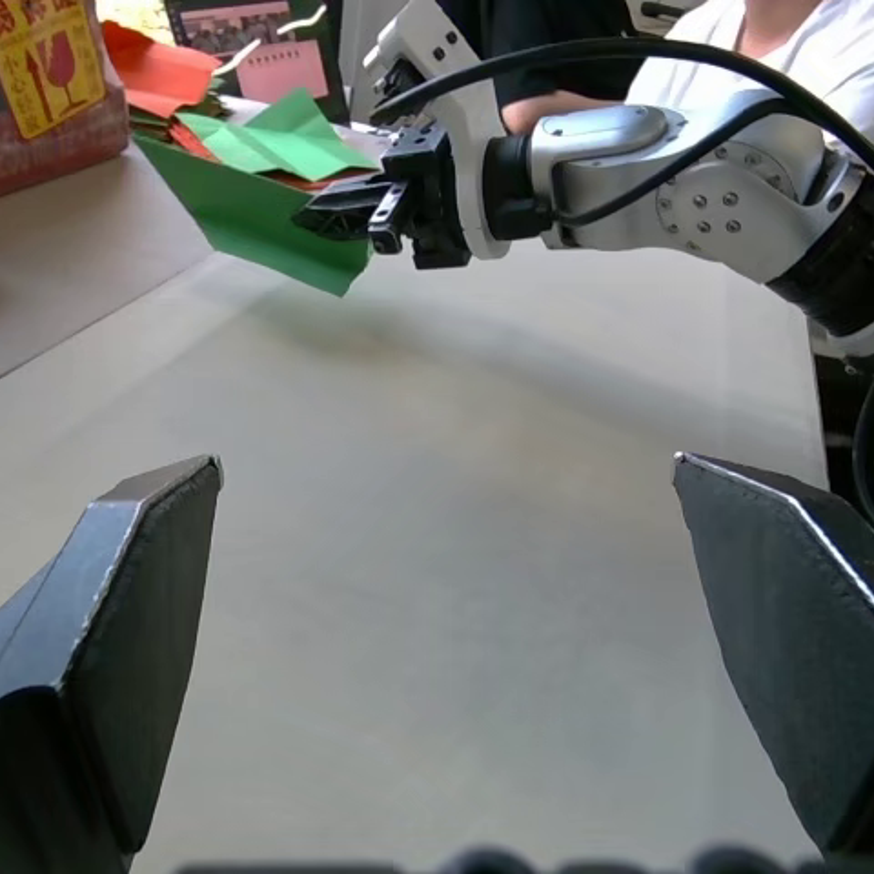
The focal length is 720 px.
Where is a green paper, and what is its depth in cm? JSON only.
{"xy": [244, 210], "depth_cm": 40.0}
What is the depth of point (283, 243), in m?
0.41
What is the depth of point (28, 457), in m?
0.29
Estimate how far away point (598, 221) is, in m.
0.33
